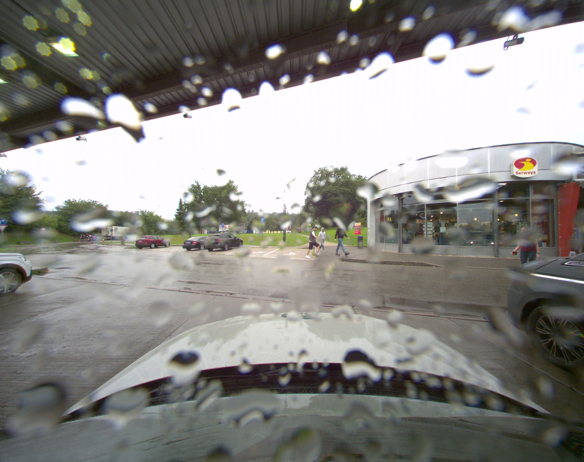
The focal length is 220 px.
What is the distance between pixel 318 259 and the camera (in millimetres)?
11971

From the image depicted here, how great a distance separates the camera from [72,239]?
53.0m

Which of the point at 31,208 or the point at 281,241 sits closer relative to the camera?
the point at 281,241

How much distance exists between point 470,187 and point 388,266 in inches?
283

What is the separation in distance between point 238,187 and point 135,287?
52.4 meters

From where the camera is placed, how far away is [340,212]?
49.6 metres

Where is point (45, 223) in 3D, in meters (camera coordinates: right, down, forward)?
(-52.67, -1.25, 45.89)

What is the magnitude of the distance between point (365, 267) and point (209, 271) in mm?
6299

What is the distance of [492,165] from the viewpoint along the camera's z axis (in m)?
10.7

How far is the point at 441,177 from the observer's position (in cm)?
1180

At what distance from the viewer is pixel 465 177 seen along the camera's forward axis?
440 inches

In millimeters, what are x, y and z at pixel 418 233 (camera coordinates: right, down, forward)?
(9579, 267, 17046)

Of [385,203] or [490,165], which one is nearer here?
[490,165]

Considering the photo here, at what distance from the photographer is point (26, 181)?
137 feet

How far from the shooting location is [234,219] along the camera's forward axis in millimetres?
58883

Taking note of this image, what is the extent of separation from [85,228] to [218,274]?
232 feet

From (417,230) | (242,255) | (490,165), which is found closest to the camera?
(490,165)

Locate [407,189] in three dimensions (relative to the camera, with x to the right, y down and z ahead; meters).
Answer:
(6.67, -2.37, 13.13)

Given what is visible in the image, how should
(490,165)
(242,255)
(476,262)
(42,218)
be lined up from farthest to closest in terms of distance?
(42,218), (242,255), (490,165), (476,262)

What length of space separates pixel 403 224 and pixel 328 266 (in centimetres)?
743

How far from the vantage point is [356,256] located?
1198 centimetres

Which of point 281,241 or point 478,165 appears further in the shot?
point 281,241

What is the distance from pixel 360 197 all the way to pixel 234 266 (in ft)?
117
